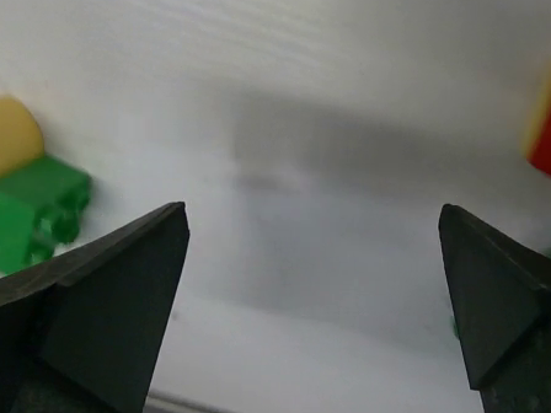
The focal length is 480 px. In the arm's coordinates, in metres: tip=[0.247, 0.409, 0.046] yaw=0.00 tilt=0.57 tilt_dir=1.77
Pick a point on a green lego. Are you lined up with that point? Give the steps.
Green lego: at (28, 213)
Spot straight below the gripper: (323, 189)
Offset right in the picture ≈ -0.090 m
Offset up in the picture ≈ -0.001 m
Picture right, in the arm's axes = (cos(yaw), sin(yaw)) = (cos(0.00), sin(0.00)) = (1.000, 0.000)
Picture up, in the arm's axes = (-sin(yaw), cos(yaw)) = (0.000, 1.000)
Move = offset right × picture right + offset up × picture up = -0.090 × (1.000, 0.000) + (-0.001) × (0.000, 1.000) = (-0.090, -0.001) m
Goal = tip + move = (0.247, 0.409) + (-0.090, -0.001) = (0.157, 0.408) m
Distance to move = √((-0.090)² + (-0.001)²) = 0.090 m
Lined up (within 0.02 m)? 0.090 ≥ 0.02, so no
